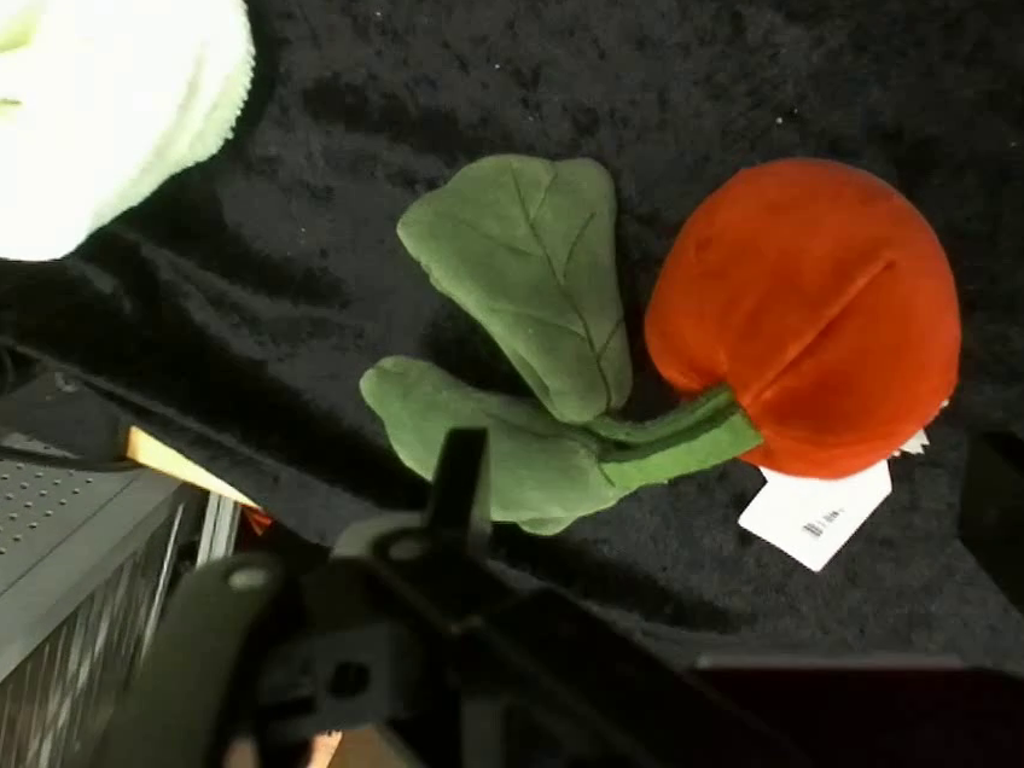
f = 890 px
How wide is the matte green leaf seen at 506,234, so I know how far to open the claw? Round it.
7 cm.
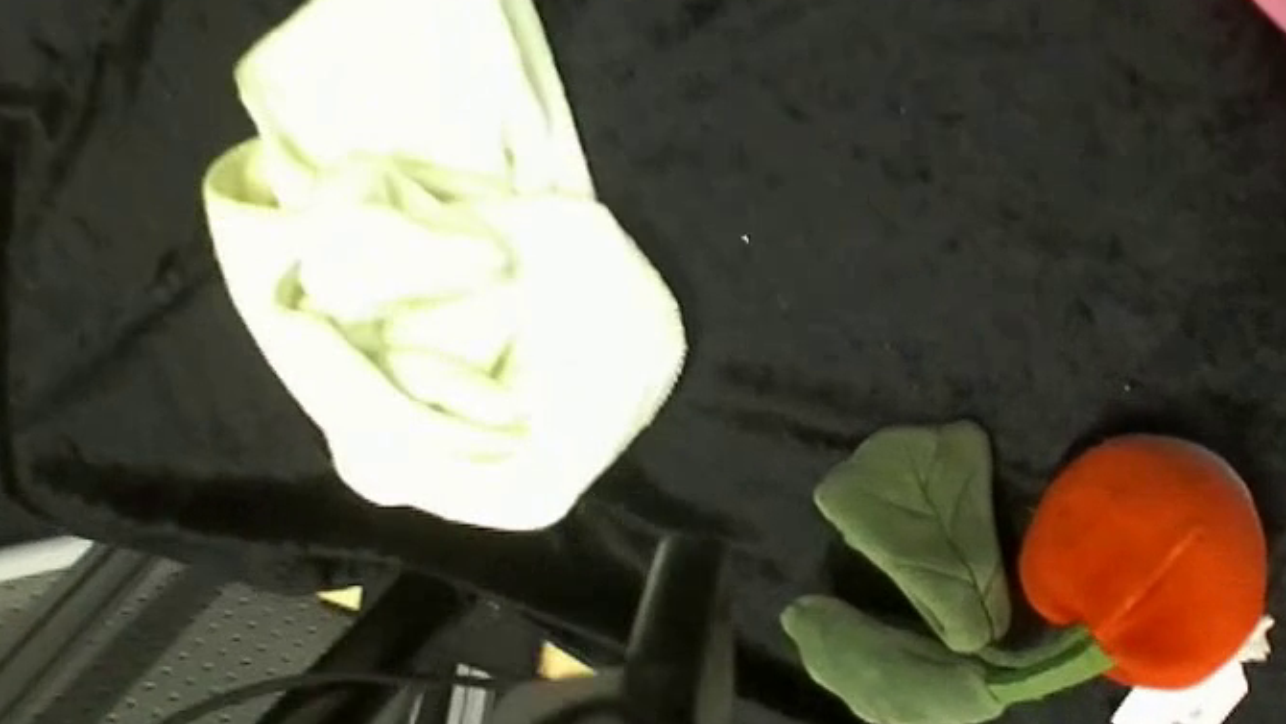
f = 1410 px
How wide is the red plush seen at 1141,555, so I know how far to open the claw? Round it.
8 cm.
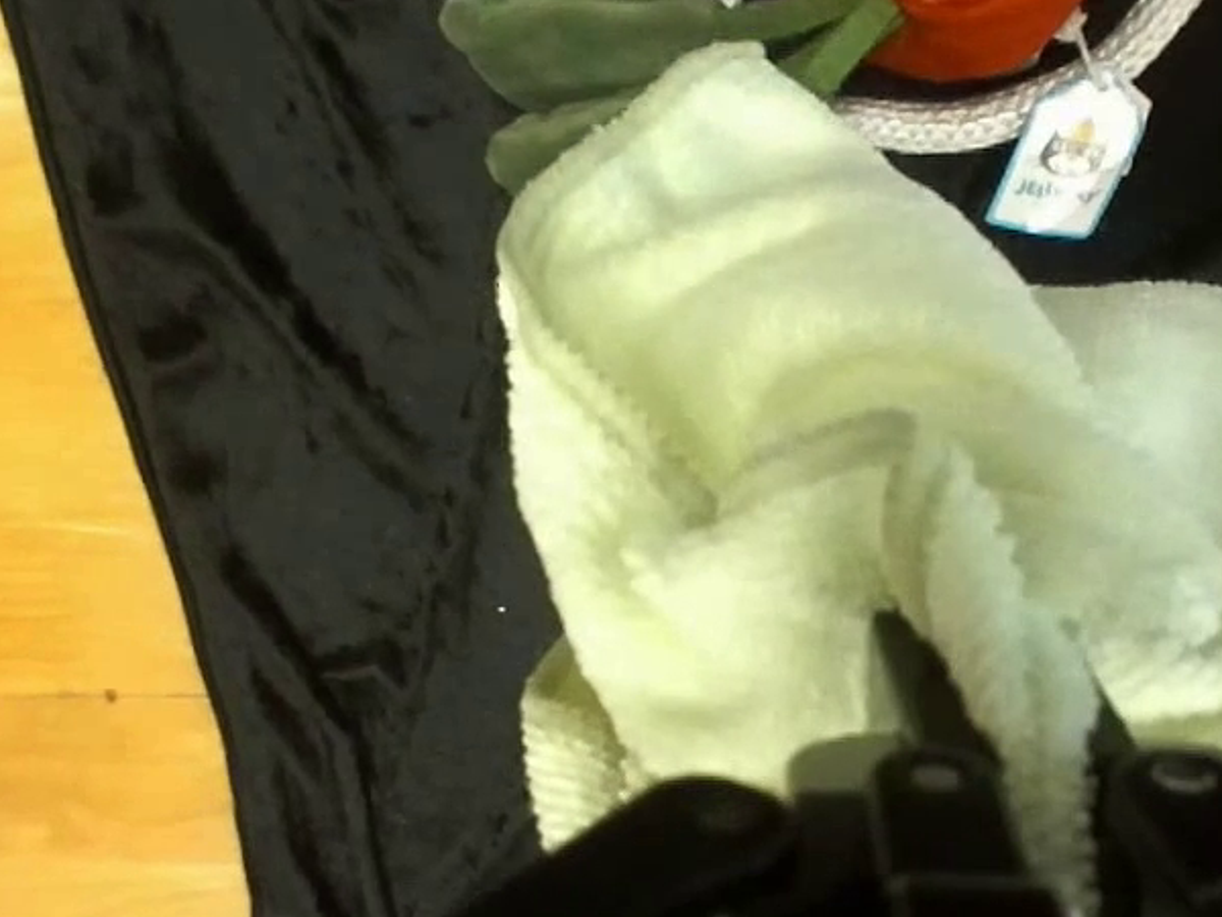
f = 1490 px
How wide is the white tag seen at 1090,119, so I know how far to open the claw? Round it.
3 cm.
